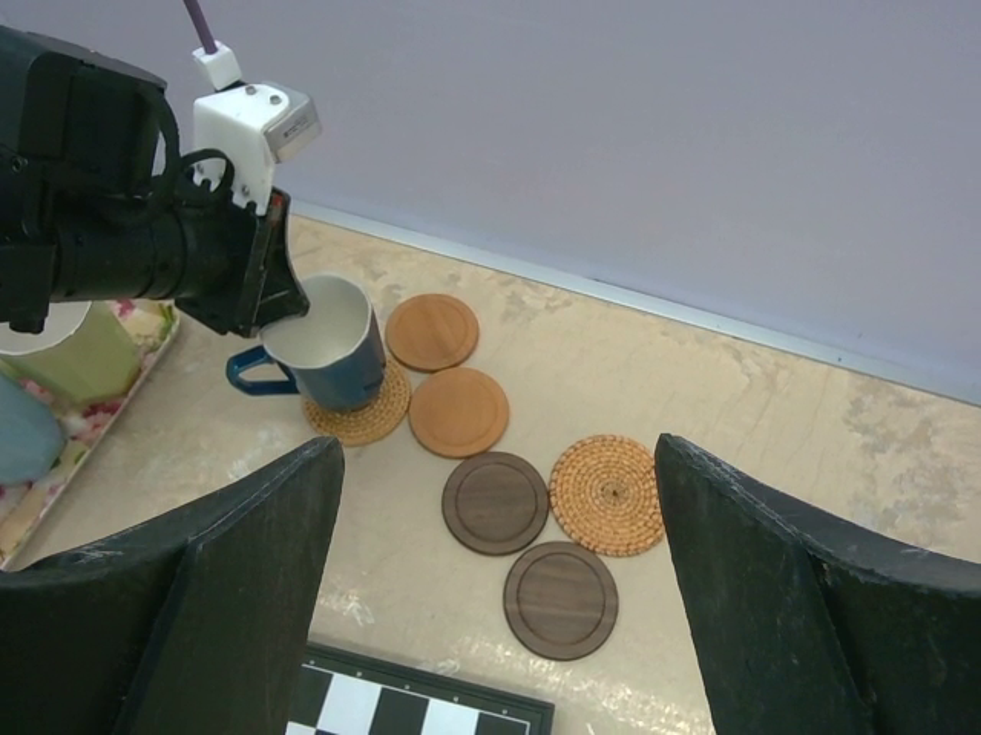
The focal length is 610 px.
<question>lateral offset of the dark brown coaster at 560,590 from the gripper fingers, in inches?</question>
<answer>right 1.8</answer>
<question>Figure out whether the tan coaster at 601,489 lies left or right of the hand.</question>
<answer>right</answer>
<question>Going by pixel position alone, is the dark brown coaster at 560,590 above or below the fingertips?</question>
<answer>below</answer>
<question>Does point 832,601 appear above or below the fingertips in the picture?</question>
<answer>below</answer>
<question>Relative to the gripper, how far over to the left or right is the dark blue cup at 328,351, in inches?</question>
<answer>left 5.4</answer>
